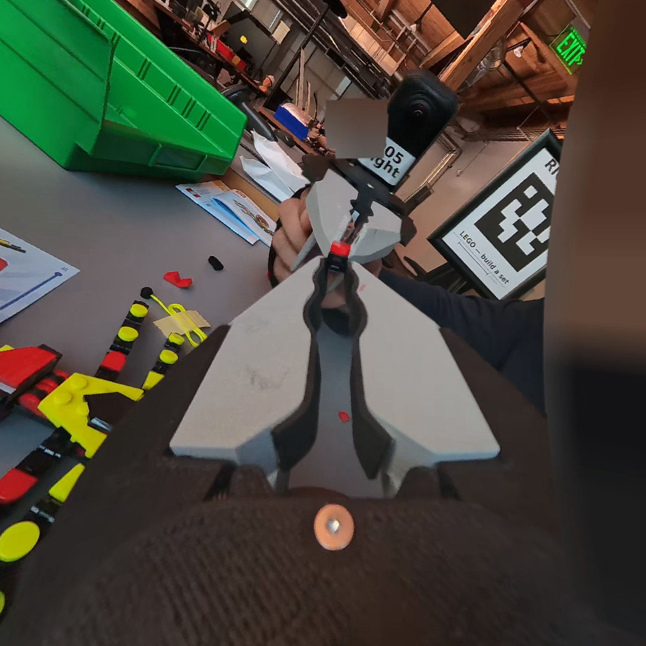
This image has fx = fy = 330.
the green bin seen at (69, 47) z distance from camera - 21.4 cm.
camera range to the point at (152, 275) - 23.7 cm.
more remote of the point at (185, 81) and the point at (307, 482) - The point at (185, 81).
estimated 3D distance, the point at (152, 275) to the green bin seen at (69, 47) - 15.9 cm.
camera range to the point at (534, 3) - 269.6 cm.
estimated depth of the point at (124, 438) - 7.0 cm.
